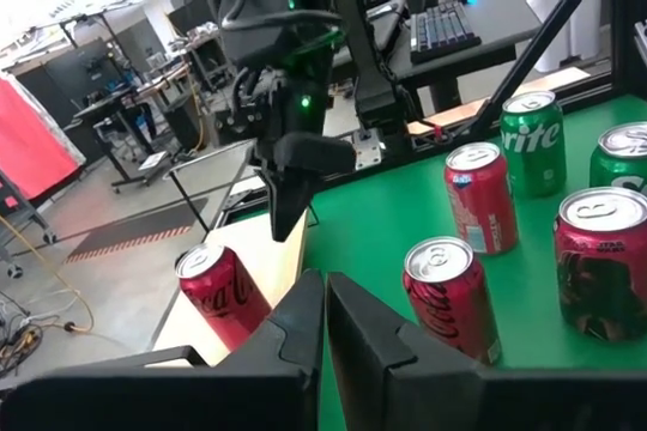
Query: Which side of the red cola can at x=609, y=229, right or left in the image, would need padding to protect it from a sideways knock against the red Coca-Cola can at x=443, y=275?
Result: Left
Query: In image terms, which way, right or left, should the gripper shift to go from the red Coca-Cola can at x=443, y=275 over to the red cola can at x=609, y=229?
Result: Right
